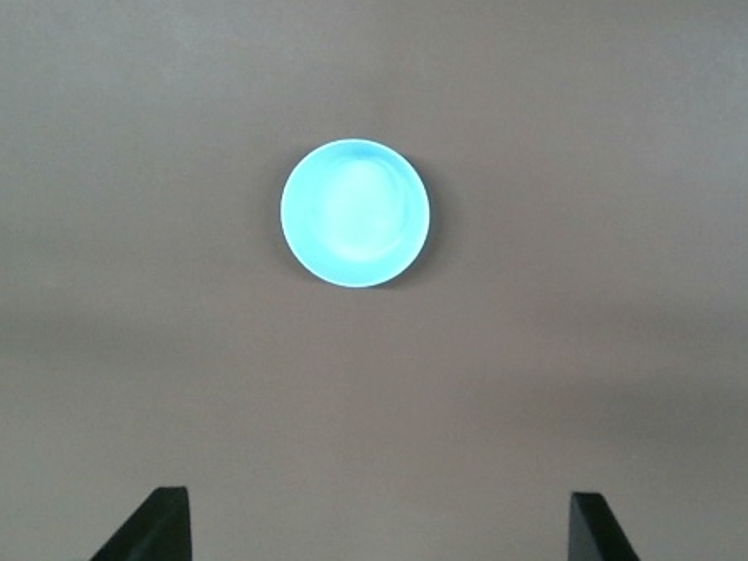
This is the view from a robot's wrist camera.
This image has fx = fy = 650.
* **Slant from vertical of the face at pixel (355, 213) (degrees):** 88
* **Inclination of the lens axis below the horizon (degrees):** 77
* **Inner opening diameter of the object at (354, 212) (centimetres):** 11
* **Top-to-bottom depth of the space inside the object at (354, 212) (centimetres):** 3
